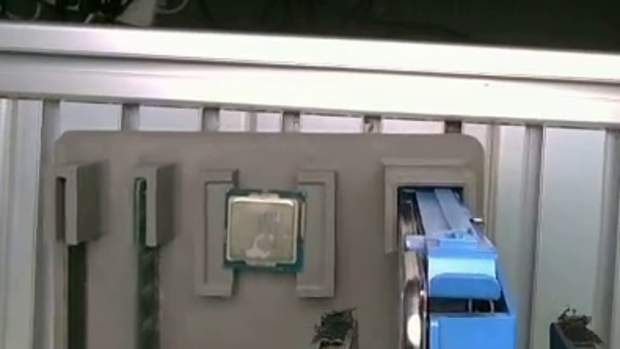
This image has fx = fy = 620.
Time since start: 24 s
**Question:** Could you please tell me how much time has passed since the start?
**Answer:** 24 seconds

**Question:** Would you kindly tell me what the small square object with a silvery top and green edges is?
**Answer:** A computer processor chip

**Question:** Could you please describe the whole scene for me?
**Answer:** A grey holder with several raised slots rests on a ribbed, silvery metal surface. A square processor chip sits between two brackets near the middle, with a bright blue and metallic part in a slot to its right. A metal rail runs across behind the holder, and the background beyond it is dark with some cables at the upper left.

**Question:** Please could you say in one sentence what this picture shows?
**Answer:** The picture shows computer parts held in a grey fixture on a ribbed metal surface.

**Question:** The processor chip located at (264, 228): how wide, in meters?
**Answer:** 0.036 m

